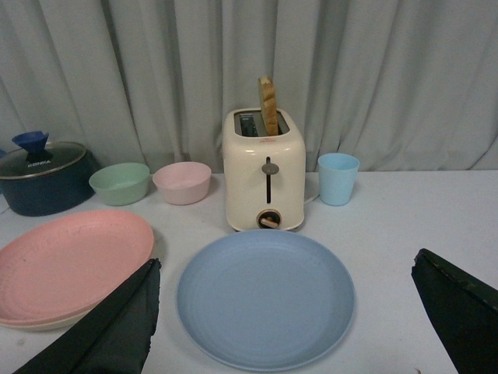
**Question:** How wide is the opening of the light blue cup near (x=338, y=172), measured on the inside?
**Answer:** 7 centimeters.

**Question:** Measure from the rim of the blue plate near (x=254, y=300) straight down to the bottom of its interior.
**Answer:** 2 centimeters.

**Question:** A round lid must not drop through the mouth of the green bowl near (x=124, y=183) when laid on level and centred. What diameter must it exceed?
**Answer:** 10 centimeters.

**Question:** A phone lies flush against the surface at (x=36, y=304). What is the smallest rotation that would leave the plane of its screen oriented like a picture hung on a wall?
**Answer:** 83 degrees.

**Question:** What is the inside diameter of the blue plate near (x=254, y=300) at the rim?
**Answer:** 21 centimeters.

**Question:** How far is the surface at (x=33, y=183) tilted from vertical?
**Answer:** 3 degrees.

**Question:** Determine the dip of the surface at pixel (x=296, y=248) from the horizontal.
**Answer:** 32 degrees.

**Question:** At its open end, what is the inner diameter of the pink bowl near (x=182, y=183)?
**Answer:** 11 centimeters.

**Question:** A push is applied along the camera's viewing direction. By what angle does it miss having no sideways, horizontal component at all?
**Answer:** 60 degrees.

